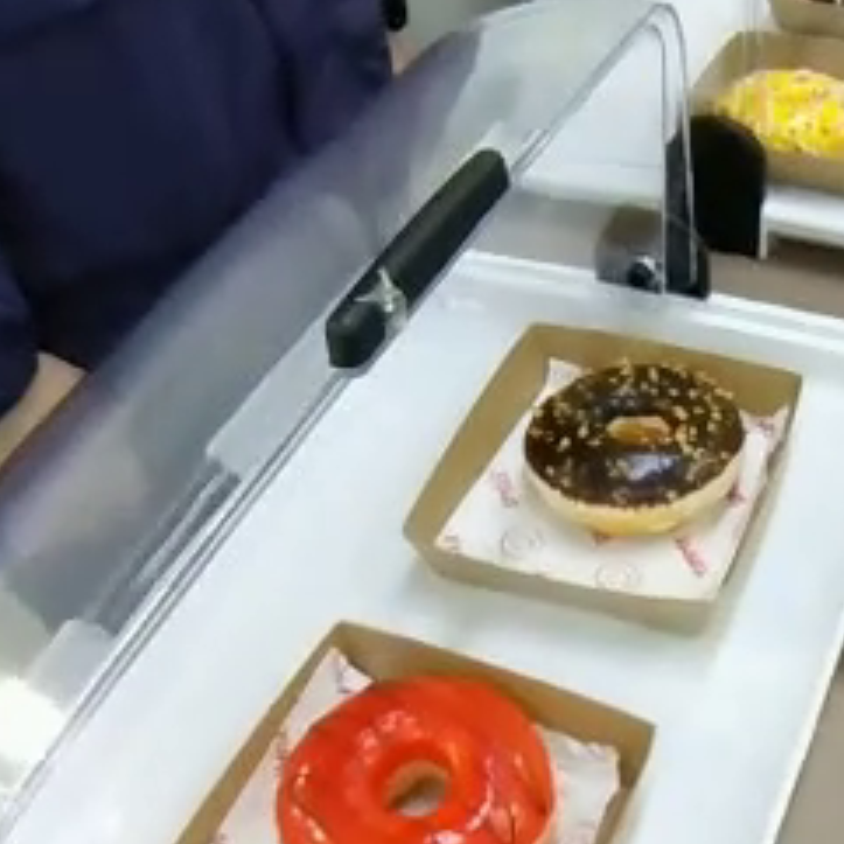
- Suppose the picture is reflected across a vertical line. Would the chocolate donut at 632,450 then sit to the right or left of the red donut at 453,737?
[1] right
[2] left
- 2
- To get rid of the chocolate donut at 632,450 with a single half-width crop, which side should I cut away, right or left?
[1] left
[2] right
- 2
